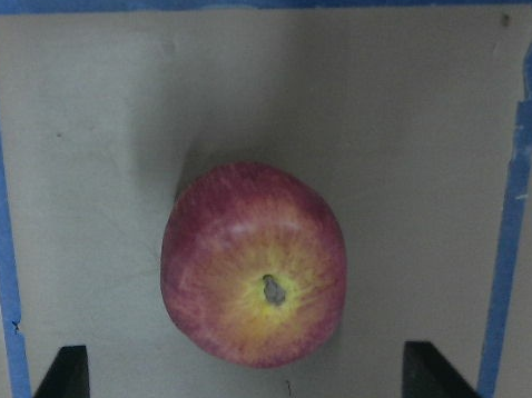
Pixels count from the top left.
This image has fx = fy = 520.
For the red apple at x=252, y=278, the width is 7.0 cm.
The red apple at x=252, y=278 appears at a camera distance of 18.4 cm.
